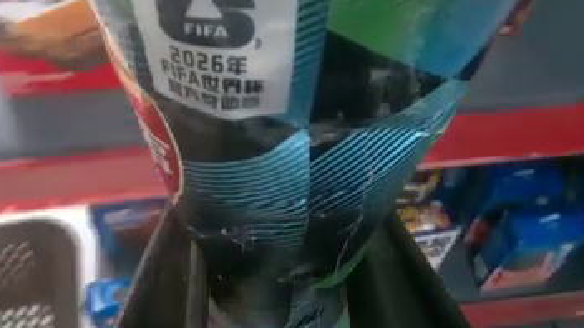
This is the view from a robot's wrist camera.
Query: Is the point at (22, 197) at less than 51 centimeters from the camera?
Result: Yes.
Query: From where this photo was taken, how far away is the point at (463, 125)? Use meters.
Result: It's 0.438 meters away.
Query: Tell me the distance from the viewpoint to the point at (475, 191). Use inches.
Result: The camera is 29.0 inches from the point at (475, 191).
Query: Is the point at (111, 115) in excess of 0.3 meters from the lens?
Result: Yes.
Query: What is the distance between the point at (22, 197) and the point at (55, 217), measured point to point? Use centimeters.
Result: The distance is about 3.0 centimeters.
